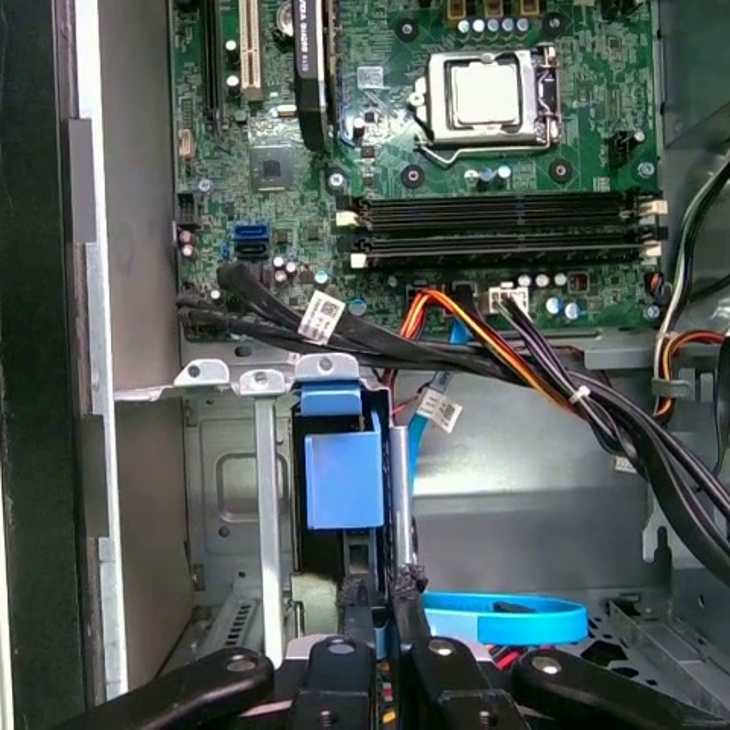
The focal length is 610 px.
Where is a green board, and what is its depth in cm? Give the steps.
Location: (604, 57)
Opposite edges: (177, 165), (654, 165)
Size in the image = 654 - 177 = 477 px
True size ≈ 24.1 cm
Distance = focal length × true size / size in the image = 610 × 24.1 / 477 = 30.8 cm
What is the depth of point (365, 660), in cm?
10.5
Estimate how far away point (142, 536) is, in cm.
23.8
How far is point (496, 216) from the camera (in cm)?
29.5
